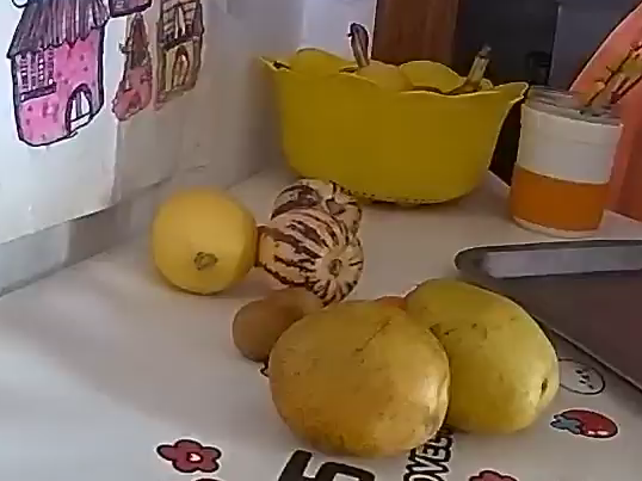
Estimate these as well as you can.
how far is the orange-and-white cup @ (562, 176) from the lemon @ (204, 229) in real life
In m, please. Reply in plain English. The direct distance between the lemon @ (204, 229) and the orange-and-white cup @ (562, 176) works out to 0.338 m.
How wide must the gripper open to fit around the lemon @ (204, 229), in m? Reply in plain English. The width of the lemon @ (204, 229) is 0.052 m.
How far away does the yellow fruit @ (502, 359) sit from the point where this was shot, in m? Reply in plain English. In camera coordinates, the yellow fruit @ (502, 359) has a depth of 0.318 m.
